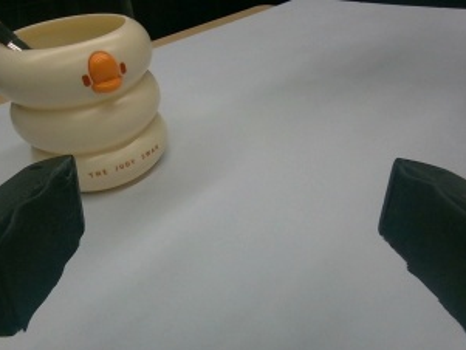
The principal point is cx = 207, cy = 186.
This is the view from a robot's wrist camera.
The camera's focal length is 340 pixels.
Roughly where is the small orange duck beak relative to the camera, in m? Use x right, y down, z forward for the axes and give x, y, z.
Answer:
(-0.058, -0.060, 0.190)
